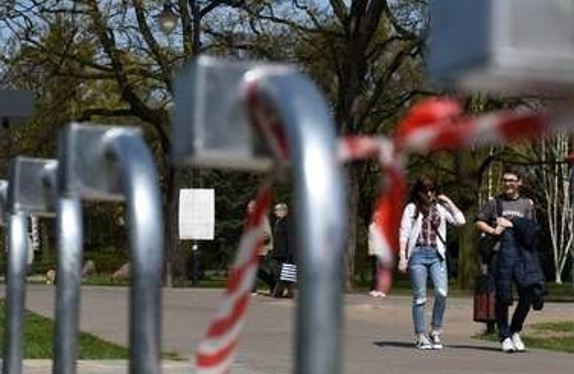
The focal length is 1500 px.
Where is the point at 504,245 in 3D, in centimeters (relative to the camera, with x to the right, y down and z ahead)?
(225, 60, 1549)

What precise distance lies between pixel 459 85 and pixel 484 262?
1519 centimetres

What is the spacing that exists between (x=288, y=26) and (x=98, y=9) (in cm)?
475

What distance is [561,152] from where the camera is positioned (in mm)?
55100

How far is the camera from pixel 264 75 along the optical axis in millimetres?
2171

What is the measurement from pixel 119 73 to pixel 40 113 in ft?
8.71

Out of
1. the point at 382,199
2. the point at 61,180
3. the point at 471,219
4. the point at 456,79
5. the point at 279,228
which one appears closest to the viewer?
the point at 456,79

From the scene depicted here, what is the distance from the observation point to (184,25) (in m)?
37.3

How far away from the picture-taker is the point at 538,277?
1530cm

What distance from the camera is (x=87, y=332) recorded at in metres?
17.2

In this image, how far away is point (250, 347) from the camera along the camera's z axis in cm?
1549

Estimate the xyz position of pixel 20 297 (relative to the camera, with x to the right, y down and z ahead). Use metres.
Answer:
(-0.90, 0.37, 5.06)

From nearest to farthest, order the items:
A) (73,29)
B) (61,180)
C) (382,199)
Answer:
(382,199)
(61,180)
(73,29)

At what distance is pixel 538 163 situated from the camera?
38.9m

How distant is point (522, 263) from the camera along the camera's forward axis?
611 inches

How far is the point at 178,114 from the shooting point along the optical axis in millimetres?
2224

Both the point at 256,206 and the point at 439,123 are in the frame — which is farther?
the point at 256,206

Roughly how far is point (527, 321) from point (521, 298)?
650cm

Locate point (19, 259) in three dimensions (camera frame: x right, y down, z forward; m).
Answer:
(-0.90, 0.24, 5.04)

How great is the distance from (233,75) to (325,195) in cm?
34

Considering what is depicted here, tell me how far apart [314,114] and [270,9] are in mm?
34792

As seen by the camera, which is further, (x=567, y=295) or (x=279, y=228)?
(x=567, y=295)

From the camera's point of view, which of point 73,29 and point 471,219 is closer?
point 73,29
